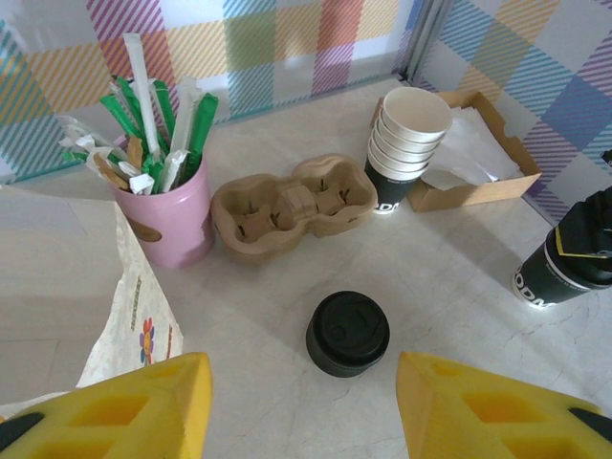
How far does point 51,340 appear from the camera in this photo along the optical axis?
431 mm

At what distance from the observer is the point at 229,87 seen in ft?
2.109

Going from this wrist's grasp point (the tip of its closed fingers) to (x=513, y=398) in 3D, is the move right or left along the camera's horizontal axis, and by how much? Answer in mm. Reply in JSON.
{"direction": "right", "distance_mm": 39}

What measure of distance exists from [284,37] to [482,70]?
1.260 feet

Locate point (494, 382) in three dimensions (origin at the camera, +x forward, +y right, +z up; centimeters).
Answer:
(7.2, 3.8, -3.0)

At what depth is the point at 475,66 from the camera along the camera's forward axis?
0.720 meters

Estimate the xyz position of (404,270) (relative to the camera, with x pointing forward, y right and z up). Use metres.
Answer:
(0.537, 0.148, -0.056)

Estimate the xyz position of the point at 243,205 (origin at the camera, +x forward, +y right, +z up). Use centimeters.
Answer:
(50.1, -7.6, 3.4)

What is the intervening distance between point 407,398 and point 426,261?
49.1 cm

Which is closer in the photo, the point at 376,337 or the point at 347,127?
the point at 376,337

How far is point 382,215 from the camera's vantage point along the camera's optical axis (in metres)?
0.588

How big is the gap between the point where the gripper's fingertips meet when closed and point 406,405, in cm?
2.5

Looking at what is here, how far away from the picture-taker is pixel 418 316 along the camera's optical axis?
50.0 cm

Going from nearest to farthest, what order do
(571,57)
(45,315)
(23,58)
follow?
(45,315), (23,58), (571,57)

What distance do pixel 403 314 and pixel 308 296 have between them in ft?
0.421

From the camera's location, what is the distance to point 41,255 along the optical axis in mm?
298

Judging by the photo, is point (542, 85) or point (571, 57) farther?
point (542, 85)

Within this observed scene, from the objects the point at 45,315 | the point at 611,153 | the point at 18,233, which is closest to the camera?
the point at 18,233

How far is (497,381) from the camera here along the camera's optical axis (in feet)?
0.238

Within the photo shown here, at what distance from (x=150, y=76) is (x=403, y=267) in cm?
46.6

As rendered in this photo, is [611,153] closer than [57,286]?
No

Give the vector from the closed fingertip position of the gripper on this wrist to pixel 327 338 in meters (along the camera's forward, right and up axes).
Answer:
(0.311, 0.028, -0.080)

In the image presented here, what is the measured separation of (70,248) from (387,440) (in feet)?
1.223

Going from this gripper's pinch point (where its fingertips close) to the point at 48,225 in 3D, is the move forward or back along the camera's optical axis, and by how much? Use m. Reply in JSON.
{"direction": "forward", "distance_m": 0.171}

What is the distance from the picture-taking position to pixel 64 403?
6.6 centimetres

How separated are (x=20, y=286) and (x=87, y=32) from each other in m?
0.330

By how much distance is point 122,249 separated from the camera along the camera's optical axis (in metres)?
0.223
